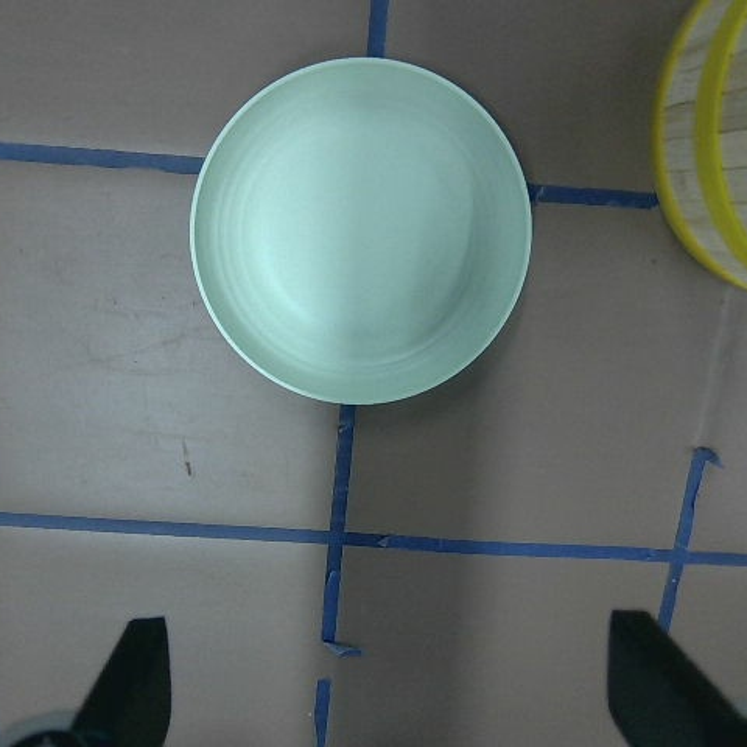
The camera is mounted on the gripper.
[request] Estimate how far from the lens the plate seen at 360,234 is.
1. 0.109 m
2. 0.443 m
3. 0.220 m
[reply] 2.
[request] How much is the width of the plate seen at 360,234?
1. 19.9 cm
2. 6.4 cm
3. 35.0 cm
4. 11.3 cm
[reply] 1.
